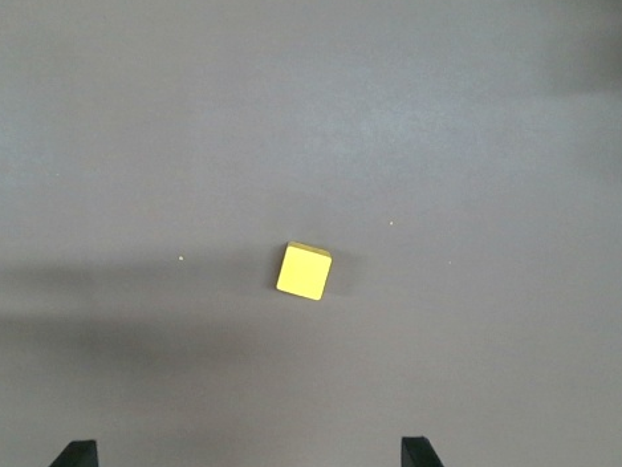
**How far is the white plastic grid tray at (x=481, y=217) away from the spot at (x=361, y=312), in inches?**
No white plastic grid tray in this image.

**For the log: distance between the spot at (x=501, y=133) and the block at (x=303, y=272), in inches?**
10.8 inches.

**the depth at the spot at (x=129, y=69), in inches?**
22.6 inches.

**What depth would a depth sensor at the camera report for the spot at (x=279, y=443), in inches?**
24.8 inches.

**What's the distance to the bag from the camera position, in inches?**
Bag not visible.

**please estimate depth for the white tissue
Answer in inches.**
White tissue not found.

